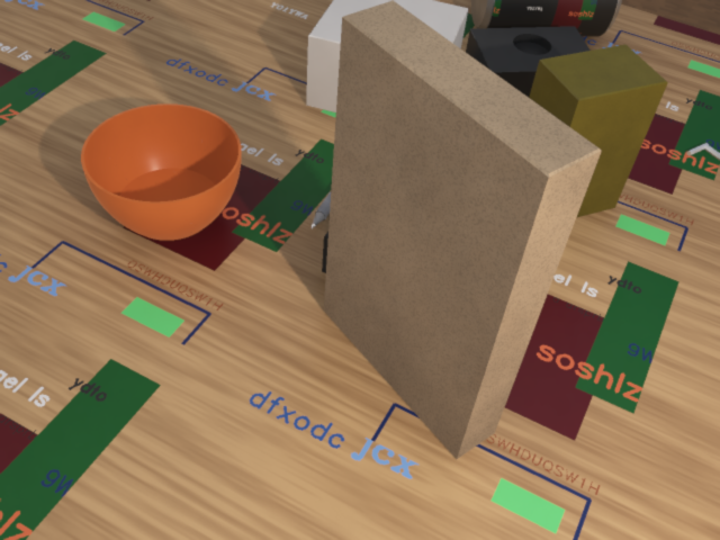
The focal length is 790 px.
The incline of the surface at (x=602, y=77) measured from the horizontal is 0°.
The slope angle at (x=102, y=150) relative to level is 78°.
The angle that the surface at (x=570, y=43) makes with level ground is 0°.
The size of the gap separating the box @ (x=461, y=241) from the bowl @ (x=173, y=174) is 8.1 cm.
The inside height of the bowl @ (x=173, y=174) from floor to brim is 4.0 cm.
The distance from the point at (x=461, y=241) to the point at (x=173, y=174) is 26.2 cm.
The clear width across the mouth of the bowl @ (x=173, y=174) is 8.9 cm.
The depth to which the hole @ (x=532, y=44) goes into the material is 0.7 cm.
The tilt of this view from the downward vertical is 43°.
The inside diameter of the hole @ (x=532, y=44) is 2.9 cm.
